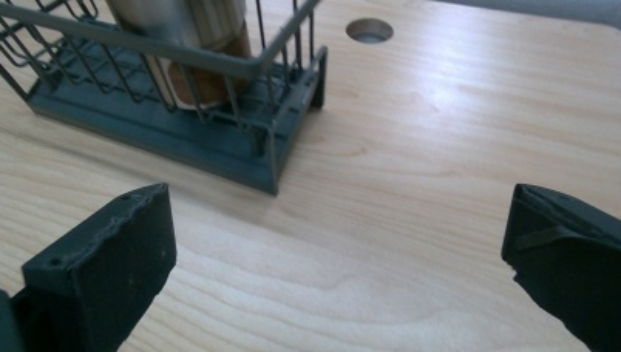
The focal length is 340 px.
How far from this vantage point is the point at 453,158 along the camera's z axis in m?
0.247

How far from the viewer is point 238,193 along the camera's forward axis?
231 millimetres

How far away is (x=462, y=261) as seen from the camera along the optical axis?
0.655 feet

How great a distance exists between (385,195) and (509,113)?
136mm

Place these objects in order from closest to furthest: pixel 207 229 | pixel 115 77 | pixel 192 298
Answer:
pixel 192 298 < pixel 207 229 < pixel 115 77

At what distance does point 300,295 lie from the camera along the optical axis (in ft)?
0.624

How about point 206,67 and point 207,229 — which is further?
point 207,229

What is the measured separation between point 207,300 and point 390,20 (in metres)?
0.327

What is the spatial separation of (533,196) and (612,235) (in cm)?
1.6

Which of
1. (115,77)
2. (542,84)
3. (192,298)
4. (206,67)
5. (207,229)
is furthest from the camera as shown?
(542,84)

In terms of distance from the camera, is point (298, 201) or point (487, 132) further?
point (487, 132)

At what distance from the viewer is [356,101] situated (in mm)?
285

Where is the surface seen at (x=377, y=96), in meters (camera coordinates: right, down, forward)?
(0.058, -0.068, 0.288)

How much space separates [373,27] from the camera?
370 mm

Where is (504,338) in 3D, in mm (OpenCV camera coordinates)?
(101, 85, 175)

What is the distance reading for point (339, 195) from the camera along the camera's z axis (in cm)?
22.9

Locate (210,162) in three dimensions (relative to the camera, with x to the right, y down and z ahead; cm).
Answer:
(-6.8, -0.9, 23.1)

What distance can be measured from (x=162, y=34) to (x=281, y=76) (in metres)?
0.092

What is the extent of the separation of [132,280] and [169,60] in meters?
0.147

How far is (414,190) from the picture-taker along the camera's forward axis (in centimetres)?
23.0

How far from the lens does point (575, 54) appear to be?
1.044ft

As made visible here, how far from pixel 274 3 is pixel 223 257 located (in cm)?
31.2

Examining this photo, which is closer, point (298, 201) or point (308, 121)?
point (298, 201)
